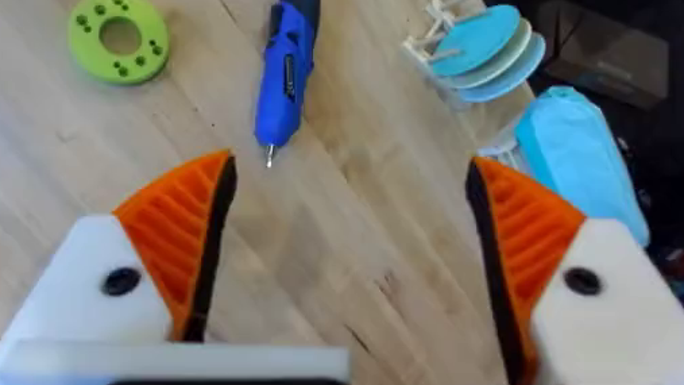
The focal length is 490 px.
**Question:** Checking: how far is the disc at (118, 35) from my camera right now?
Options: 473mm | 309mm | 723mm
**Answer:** 473mm

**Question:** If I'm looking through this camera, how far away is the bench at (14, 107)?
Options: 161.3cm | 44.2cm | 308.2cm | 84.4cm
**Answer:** 44.2cm

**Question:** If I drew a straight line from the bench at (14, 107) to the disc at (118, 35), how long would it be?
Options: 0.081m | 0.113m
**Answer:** 0.113m

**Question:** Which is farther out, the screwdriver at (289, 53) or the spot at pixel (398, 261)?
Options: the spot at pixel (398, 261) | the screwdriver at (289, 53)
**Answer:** the spot at pixel (398, 261)

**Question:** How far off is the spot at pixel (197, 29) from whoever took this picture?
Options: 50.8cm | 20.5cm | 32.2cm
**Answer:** 50.8cm

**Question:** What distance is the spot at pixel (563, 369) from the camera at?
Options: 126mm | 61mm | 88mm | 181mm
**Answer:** 126mm

